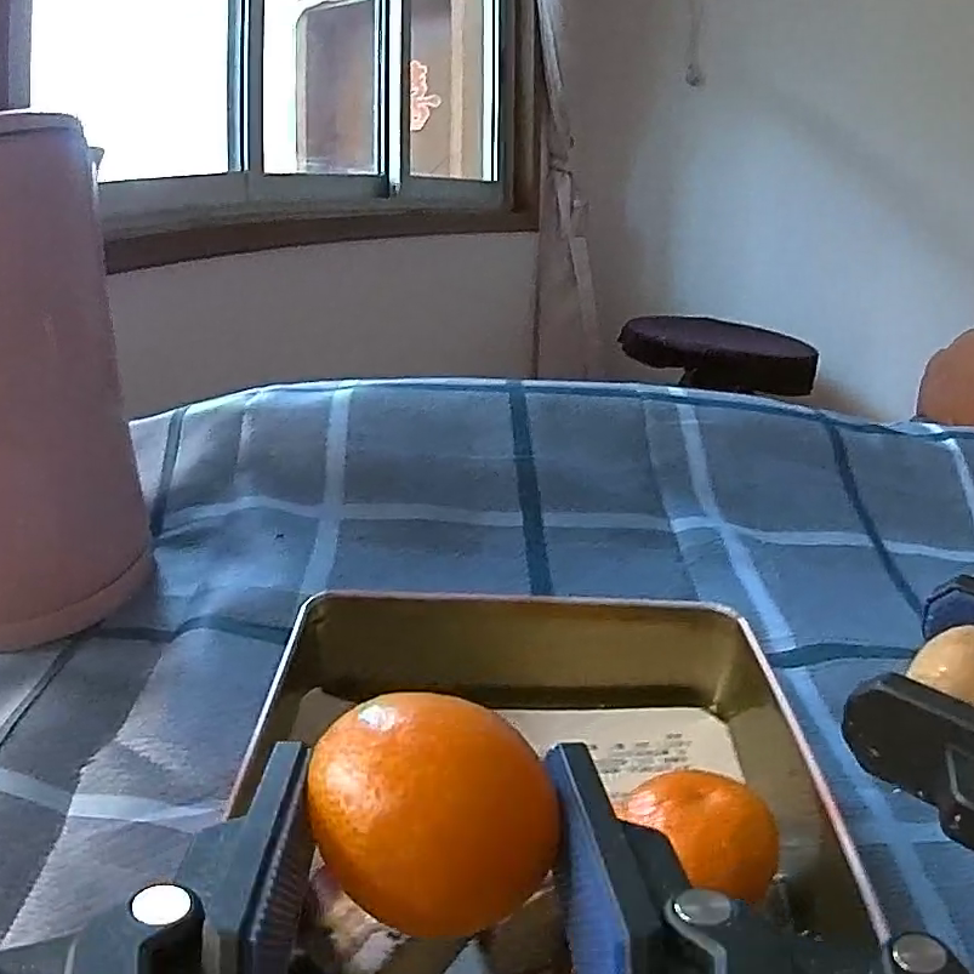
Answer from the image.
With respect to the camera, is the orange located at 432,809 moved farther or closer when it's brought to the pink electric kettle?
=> Farther.
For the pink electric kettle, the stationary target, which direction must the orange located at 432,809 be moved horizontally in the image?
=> Left.
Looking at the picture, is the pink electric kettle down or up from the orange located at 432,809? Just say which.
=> Up.
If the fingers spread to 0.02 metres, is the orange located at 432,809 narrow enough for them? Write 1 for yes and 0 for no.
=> 0
